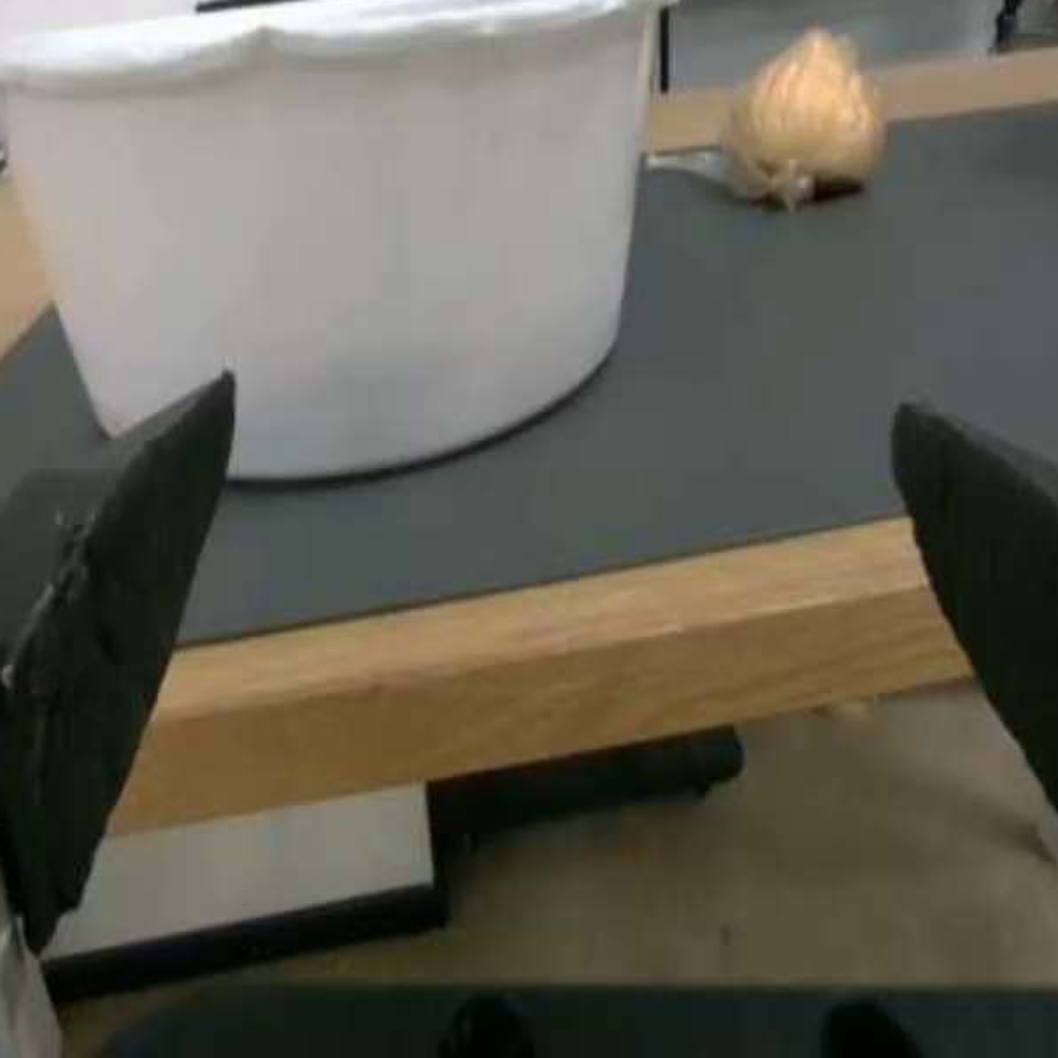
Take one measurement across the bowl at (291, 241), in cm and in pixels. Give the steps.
True span ≈ 17.5 cm
Opposite edges: (48, 272), (636, 198)
Apparent span = √((636 − 48)² + (272 − 198)²) = 593 px
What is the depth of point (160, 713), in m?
0.19
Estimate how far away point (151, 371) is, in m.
0.23
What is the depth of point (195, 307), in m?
0.22
